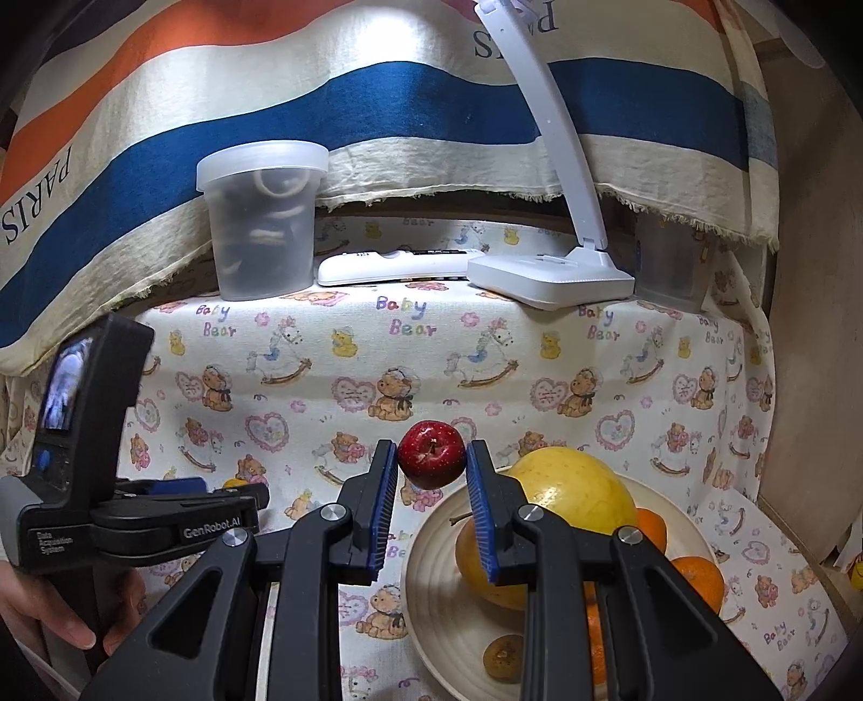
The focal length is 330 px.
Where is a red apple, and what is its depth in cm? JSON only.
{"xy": [432, 454], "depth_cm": 11.5}
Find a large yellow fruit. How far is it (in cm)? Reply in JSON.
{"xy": [577, 496], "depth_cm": 11.9}
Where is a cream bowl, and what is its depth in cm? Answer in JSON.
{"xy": [432, 610], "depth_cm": 13.8}
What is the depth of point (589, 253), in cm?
24.7
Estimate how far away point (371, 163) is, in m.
0.203
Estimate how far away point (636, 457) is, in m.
0.224
